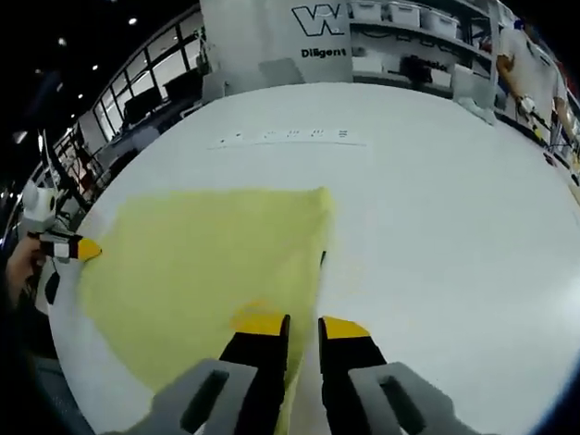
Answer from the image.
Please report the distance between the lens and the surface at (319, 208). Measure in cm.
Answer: 16.8 centimetres
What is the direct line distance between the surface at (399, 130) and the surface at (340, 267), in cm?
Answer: 28.8 centimetres
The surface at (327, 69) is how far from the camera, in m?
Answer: 1.799 metres
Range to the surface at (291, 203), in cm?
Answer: 18.1 centimetres
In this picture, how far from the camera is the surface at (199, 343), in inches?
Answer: 4.2 inches
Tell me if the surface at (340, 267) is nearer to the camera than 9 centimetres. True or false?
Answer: false
